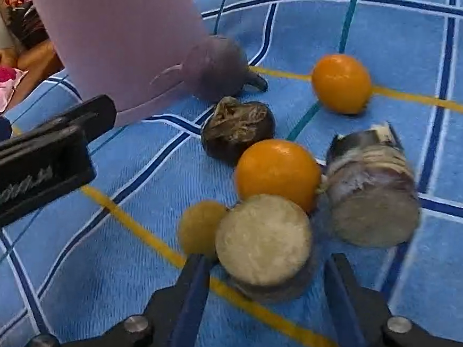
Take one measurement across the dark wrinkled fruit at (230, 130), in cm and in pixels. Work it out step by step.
Real span ≈ 4.4 cm
Opposite edges: (204, 150), (266, 104)
Span in the image = √((266 − 204)² + (150 − 104)²) = 77 px
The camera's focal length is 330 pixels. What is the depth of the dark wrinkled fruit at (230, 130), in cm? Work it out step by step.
Distance = focal length × real span ÷ span in the image = 330 × 4.4 ÷ 77 = 18.9 cm
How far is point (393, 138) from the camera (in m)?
0.135
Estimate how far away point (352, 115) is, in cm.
19.6
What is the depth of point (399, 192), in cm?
11.3
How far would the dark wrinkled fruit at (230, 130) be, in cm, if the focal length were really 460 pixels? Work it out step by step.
Distance = focal length × real span ÷ span in the image = 460 × 4.4 ÷ 77 = 26.3 cm
